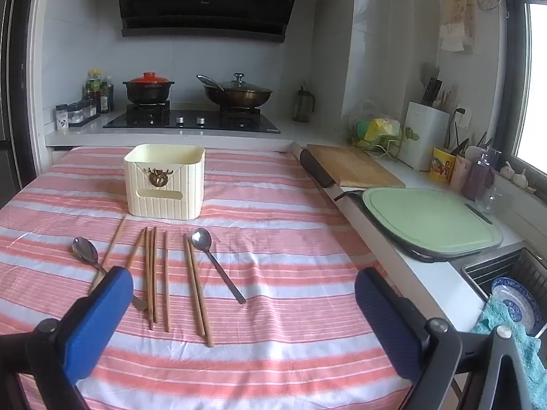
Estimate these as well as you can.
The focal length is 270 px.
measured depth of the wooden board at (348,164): 0.737 m
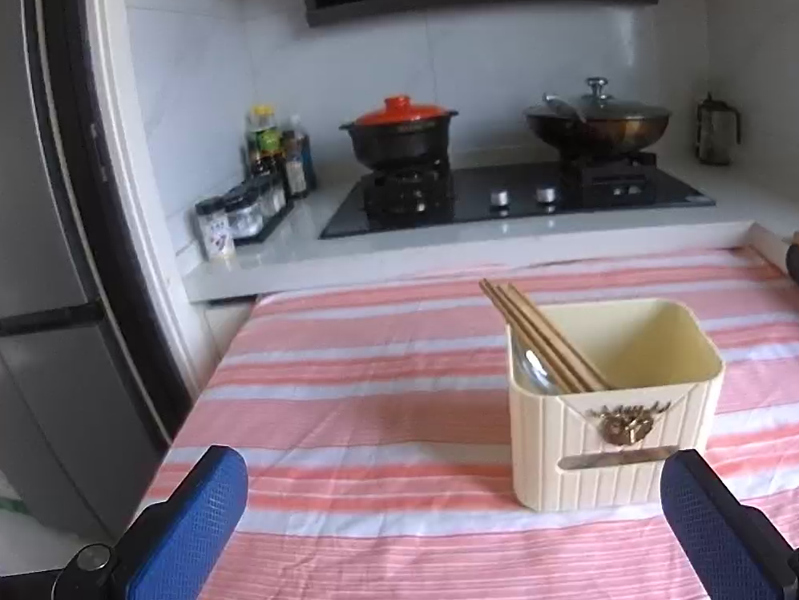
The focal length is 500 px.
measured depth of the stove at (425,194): 0.972 m
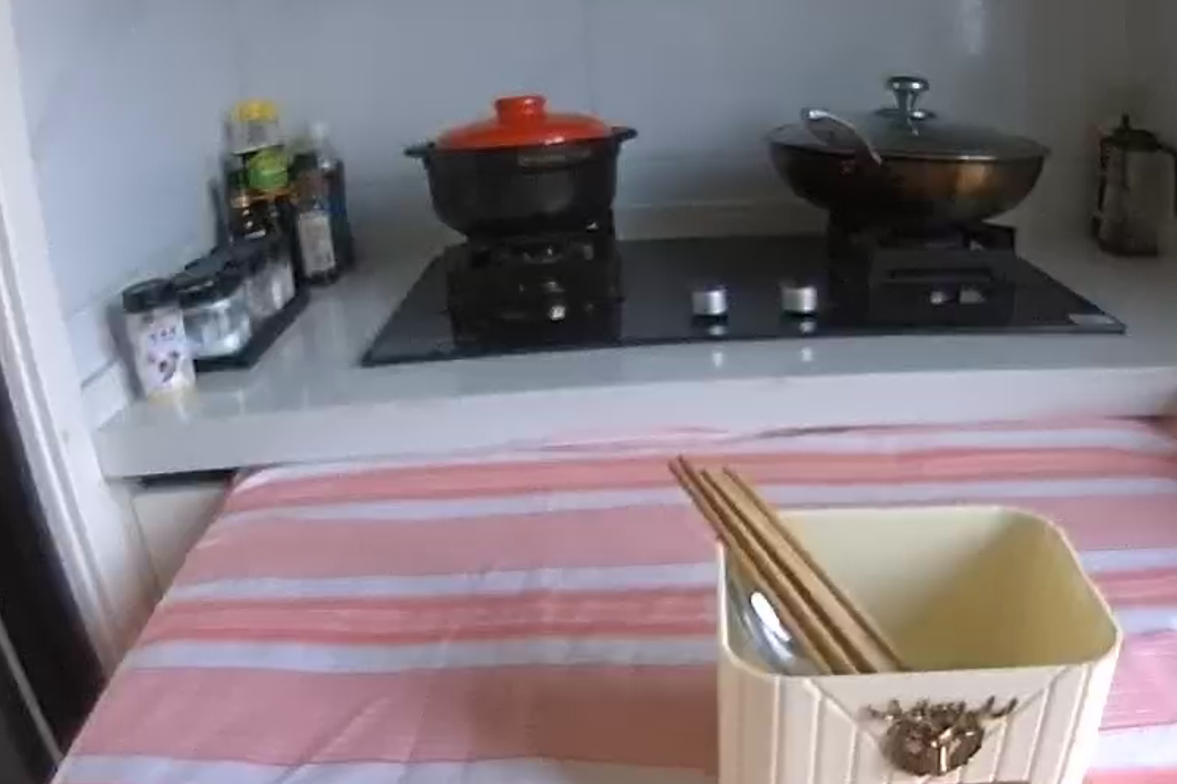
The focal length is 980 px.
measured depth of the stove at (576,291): 0.982 m
